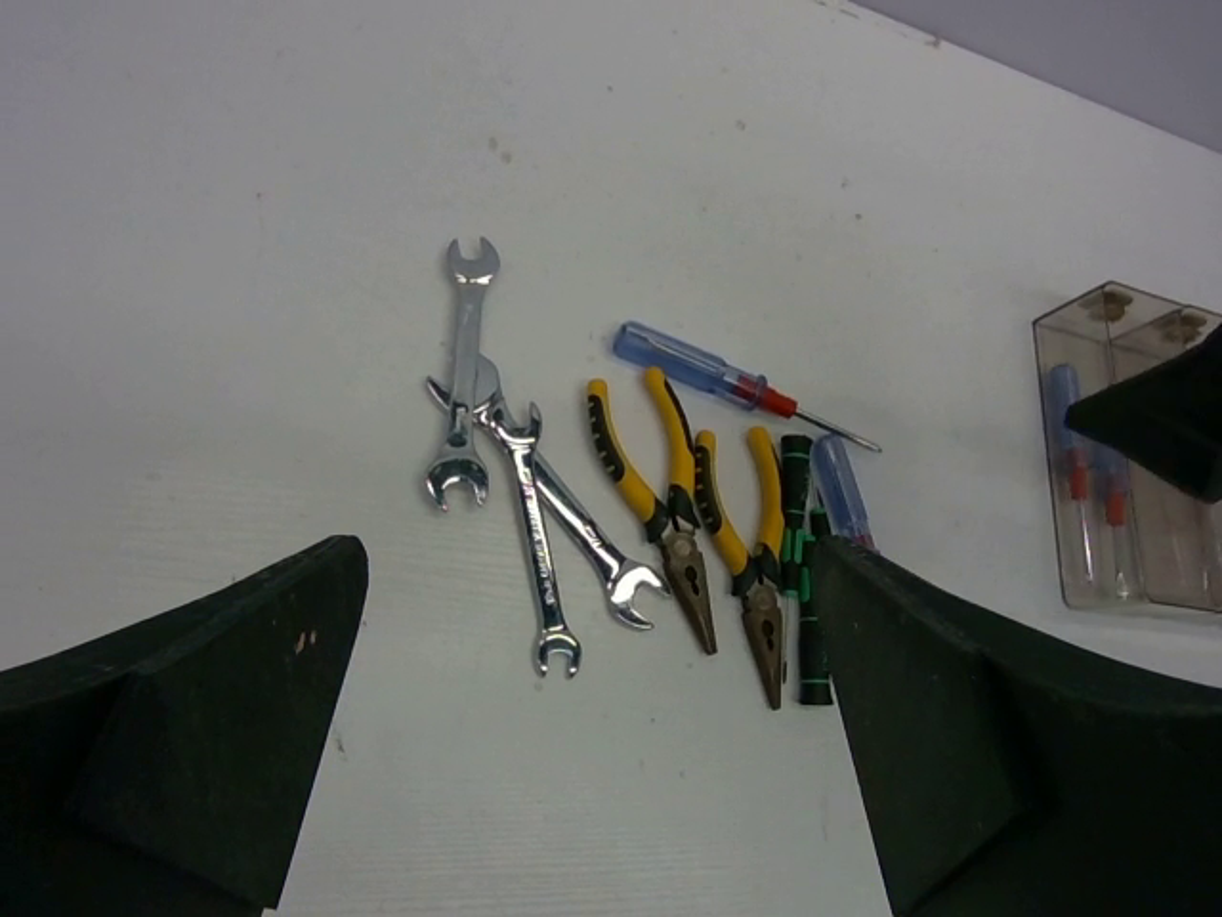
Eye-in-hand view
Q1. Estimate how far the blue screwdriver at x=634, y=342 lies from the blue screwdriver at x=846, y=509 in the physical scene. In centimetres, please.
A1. About 16.3 centimetres

